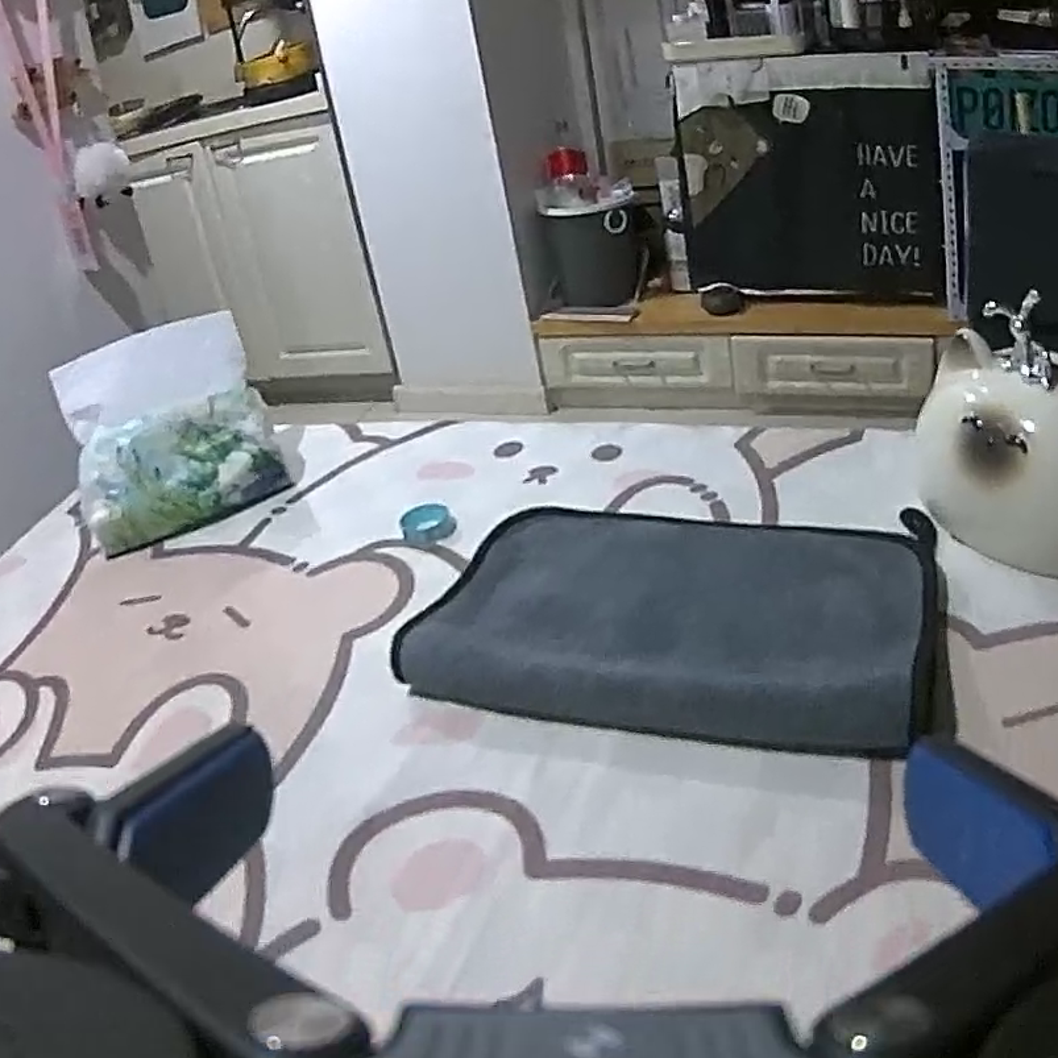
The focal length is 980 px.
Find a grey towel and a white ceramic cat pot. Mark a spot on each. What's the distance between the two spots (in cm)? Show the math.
Grey towel: pixel (683, 629), depth ≈ 56.4 cm
White ceramic cat pot: pixel (1034, 456), depth ≈ 53.5 cm
Gap across the image ≈ 23.1 cm
Depth gap = 56.4 - 53.5 = 2.9 cm
Straight-line distance = √(gap across the image² + depth gap²) = √(23.1² + 2.9²) = 23.3 cm
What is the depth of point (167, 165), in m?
2.546
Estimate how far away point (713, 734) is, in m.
0.495
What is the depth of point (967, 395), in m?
0.580
